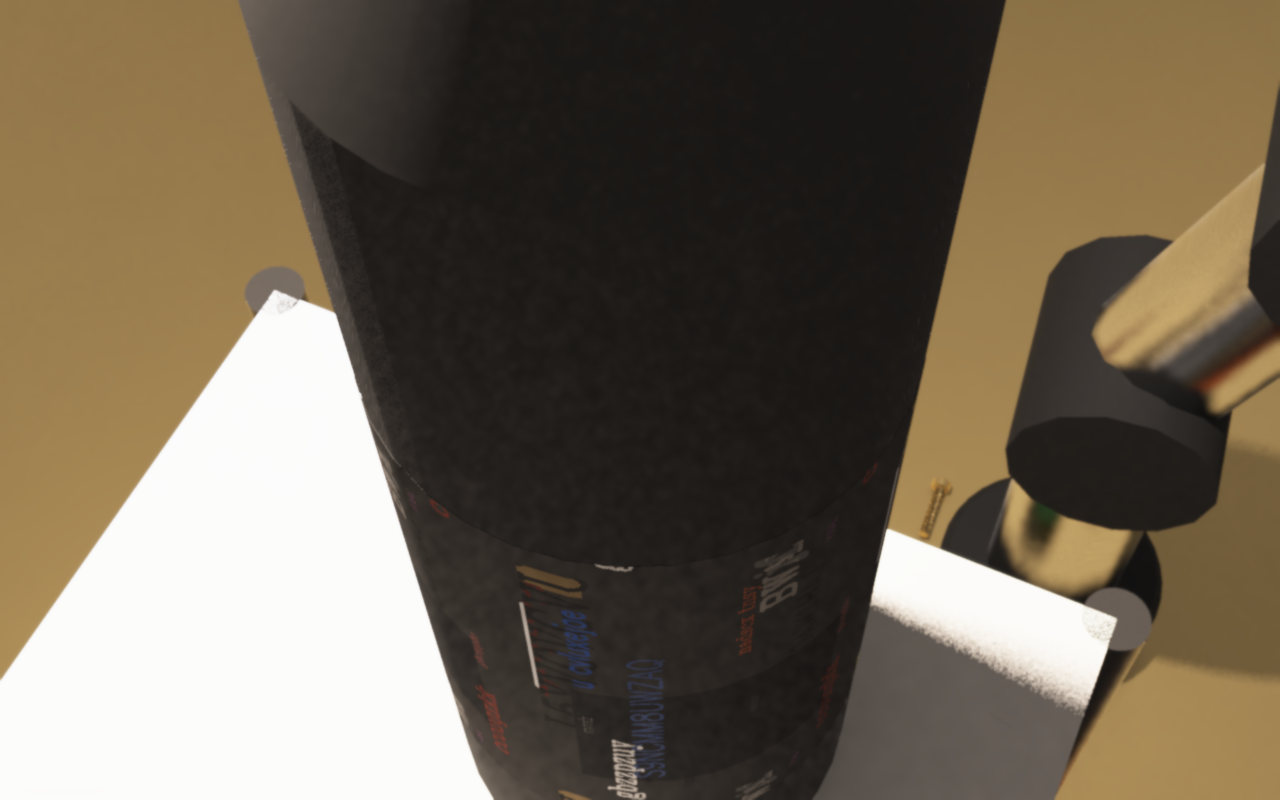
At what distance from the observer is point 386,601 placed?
403mm

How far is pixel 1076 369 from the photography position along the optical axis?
0.638m

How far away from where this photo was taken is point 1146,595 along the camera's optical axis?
80.2cm

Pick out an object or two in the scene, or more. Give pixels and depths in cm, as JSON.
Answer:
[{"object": "bolt", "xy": [934, 504], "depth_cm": 86.2}]

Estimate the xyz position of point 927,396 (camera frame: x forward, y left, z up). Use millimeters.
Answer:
(904, -154, 2)

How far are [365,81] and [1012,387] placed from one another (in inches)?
30.34

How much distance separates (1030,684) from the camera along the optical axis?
1.274 ft

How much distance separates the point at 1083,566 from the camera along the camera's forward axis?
0.741 m

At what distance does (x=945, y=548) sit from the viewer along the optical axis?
82.0cm

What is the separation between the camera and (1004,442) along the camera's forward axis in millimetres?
888

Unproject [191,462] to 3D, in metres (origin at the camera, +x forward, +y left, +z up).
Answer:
(0.424, 0.113, -0.016)

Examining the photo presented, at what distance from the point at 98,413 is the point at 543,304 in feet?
2.559

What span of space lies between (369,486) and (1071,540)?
15.70 inches

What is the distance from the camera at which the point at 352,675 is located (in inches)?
15.47

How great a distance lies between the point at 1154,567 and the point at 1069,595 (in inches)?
2.67

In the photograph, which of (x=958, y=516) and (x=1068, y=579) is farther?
(x=958, y=516)

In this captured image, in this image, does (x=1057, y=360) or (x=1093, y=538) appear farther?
(x=1093, y=538)

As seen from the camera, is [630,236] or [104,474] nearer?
[630,236]
